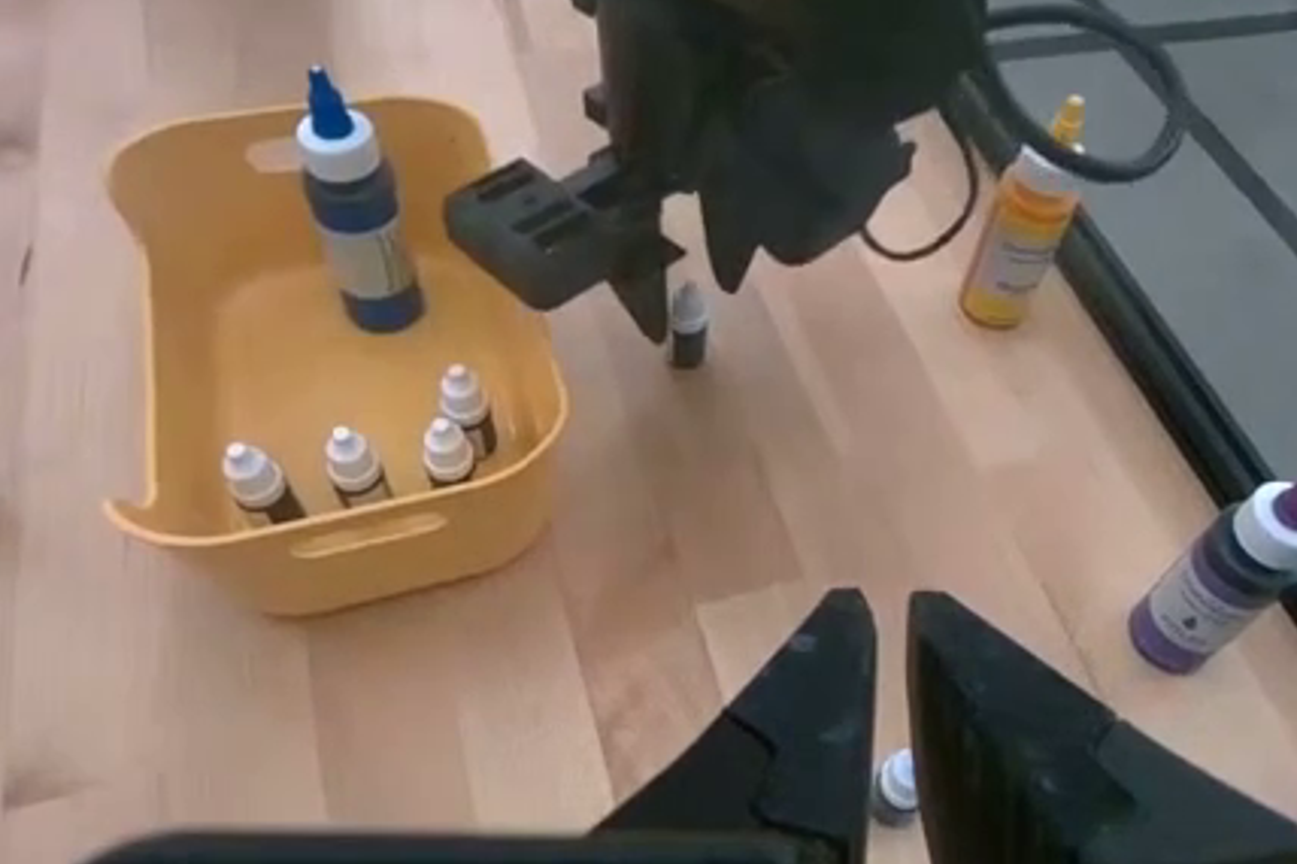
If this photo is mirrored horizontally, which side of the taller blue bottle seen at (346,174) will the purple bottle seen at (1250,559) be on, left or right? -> Left.
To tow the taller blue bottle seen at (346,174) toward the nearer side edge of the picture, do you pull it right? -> No.
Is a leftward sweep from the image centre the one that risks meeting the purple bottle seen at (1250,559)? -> No.
